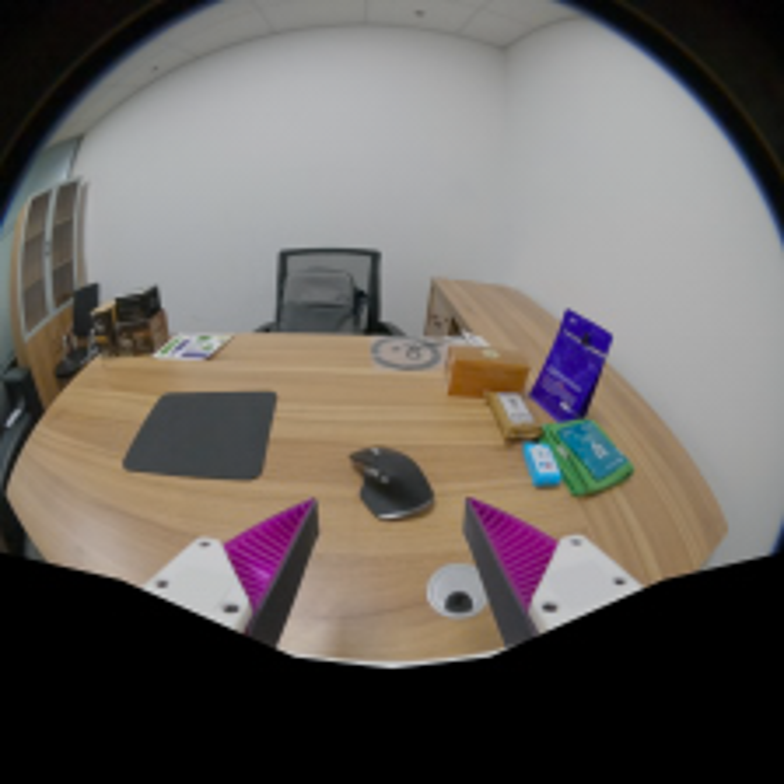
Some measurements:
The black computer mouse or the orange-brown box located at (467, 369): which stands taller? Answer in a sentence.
It's the orange-brown box.
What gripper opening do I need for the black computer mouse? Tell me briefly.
78 millimetres or so.
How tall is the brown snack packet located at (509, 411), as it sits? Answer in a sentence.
It stands 35 millimetres high.
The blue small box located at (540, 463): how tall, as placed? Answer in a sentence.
Its top is 24 millimetres up.
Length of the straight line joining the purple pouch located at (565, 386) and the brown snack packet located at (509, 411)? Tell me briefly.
About 145 millimetres, straight-line.
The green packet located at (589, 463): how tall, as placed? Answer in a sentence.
It's 35 millimetres tall.
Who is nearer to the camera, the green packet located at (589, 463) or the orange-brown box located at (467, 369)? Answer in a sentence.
The green packet is in front.
